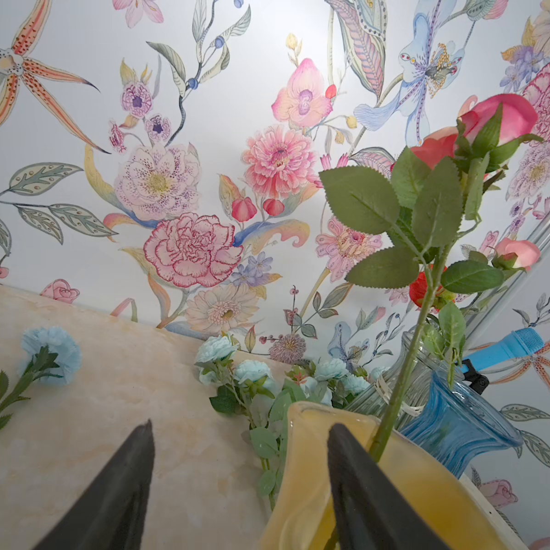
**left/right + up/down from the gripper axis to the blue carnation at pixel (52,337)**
The alignment correction needed for the blue carnation at pixel (52,337) in the gripper frame is 212 millimetres left and 132 millimetres down.

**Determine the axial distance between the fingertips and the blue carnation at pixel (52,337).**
213 millimetres or so.

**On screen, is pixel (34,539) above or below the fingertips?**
Pixel (34,539) appears below the fingertips in the photo.

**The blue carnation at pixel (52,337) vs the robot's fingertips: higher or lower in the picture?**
The blue carnation at pixel (52,337) is higher in the picture.

